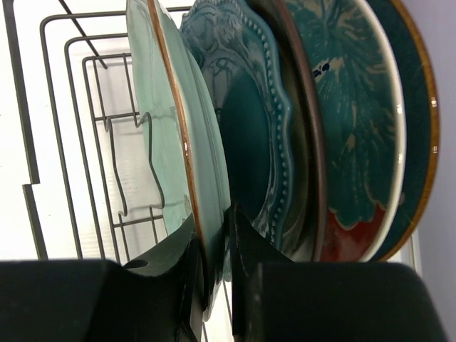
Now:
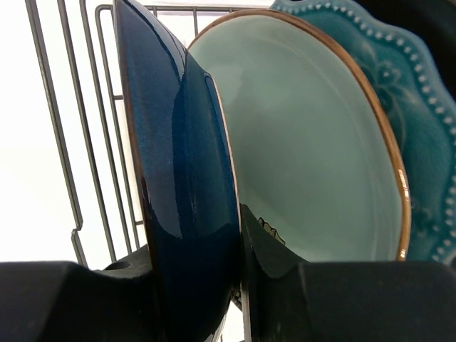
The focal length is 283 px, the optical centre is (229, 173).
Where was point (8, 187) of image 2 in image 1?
[17, 198]
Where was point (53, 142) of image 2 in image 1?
[53, 161]
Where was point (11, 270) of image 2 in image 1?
on the gripper
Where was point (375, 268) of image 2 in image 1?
on the gripper
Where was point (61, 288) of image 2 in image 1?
on the gripper
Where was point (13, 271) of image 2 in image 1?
on the gripper
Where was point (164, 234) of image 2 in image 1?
on the gripper
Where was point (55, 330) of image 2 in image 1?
on the gripper
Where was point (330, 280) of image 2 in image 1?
on the gripper
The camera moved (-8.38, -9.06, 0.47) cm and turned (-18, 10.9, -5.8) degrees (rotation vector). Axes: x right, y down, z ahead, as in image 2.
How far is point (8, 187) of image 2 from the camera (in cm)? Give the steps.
In image 1: (17, 198)
Lens distortion: small
Corrected for the turn = (17, 198) rotated by (18, -10.9, 5.8) degrees = (-91, 73)
Parallax in y = 73 - 187 = -114 px
Pixels from centre = 73 - 173 = -100 px
Depth = (focal length · move down - pixels from centre · move ahead) / parallax = (283 · (-9.06) - (-100) · 0.47) / (-114) = (-2563.98 - (-47)) / (-114) = -2516.98 / (-114) = 22.1 cm
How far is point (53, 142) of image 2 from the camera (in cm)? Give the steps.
In image 1: (53, 161)
Lens distortion: small
Corrected for the turn = (53, 161) rotated by (18, -10.9, 5.8) degrees = (-46, 31)
Parallax in y = 31 - 142 = -111 px
Pixels from centre = 31 - 173 = -142 px
Depth = (focal length · move down - pixels from centre · move ahead) / parallax = (283 · (-9.06) - (-142) · 0.47) / (-111) = (-2563.98 - (-66.74)) / (-111) = -2497.24 / (-111) = 22.5 cm
